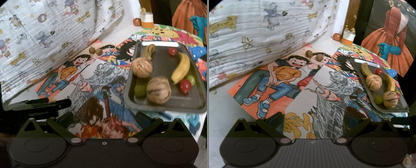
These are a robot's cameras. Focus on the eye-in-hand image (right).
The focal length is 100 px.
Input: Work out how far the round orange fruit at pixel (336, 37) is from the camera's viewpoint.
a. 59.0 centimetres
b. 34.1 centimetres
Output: a.
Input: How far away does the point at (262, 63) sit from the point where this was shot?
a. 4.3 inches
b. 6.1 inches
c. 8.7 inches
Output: c.
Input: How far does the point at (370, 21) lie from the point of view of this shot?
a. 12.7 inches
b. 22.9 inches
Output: b.
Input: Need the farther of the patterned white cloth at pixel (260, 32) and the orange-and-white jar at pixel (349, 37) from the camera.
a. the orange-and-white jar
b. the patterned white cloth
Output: a.
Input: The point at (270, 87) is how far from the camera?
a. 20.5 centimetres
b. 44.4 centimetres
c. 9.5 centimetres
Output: a.
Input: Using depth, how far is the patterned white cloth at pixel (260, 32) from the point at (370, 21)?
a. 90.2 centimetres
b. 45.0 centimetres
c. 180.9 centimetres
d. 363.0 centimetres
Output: a.
